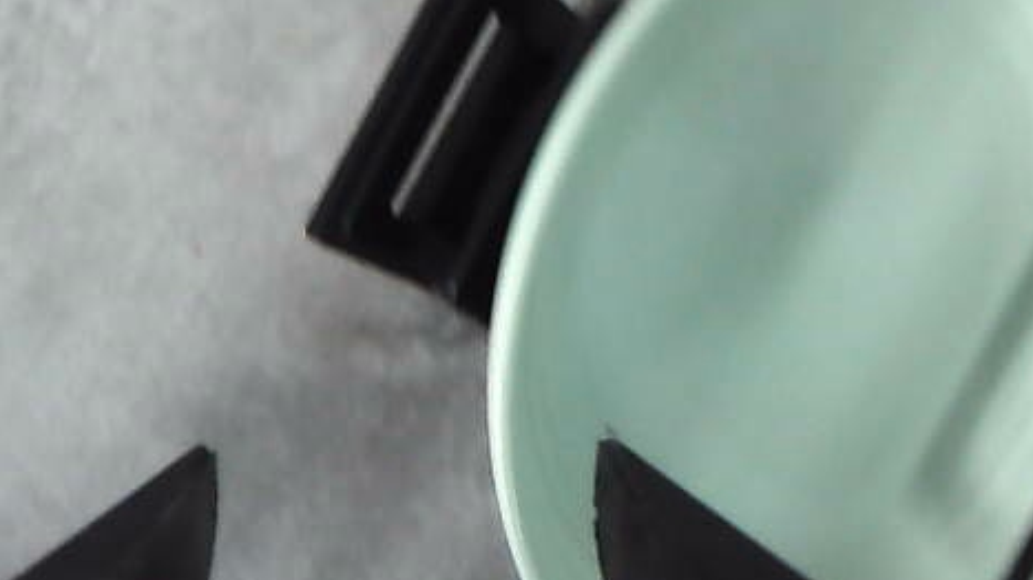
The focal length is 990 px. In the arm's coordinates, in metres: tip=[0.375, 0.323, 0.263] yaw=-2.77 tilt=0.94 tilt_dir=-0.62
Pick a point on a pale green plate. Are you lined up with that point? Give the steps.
Pale green plate: pixel (792, 268)
Where the gripper would land, going straight down: (856, 571)
Gap right in the image ≈ 0.016 m (as if seen from straight overhead; perspective puts the point's pixel left of the landing spot)
Gap up in the image ≈ 0.065 m
Image right, in the arm's axes = (cos(yaw), sin(yaw)) = (cos(-2.77), sin(-2.77)) = (-0.932, -0.363)
Image up, in the arm's axes = (-sin(yaw), cos(yaw)) = (0.363, -0.932)
Move = gap right * image right + gap up * image up = 0.016 * (-0.932, -0.363) + 0.065 * (0.363, -0.932) = (0.009, -0.066) m
Target = tip + move = (0.375, 0.323) + (0.009, -0.066) = (0.384, 0.257) m
Length of the move = sqrt(0.009^2 + (-0.066)^2) = 0.067 m
Lined up (within 0.02 m)? 0.067 >= 0.02, so no
